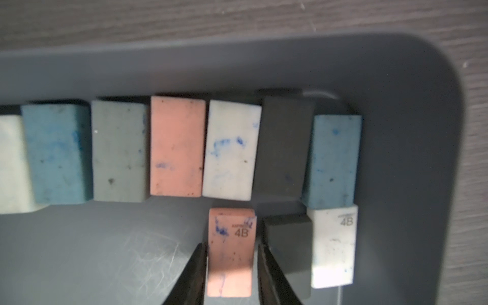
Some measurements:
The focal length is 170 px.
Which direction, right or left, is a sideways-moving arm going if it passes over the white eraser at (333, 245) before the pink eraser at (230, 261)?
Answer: left
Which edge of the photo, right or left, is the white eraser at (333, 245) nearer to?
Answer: right
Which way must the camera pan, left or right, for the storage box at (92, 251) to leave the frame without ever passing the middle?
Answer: right
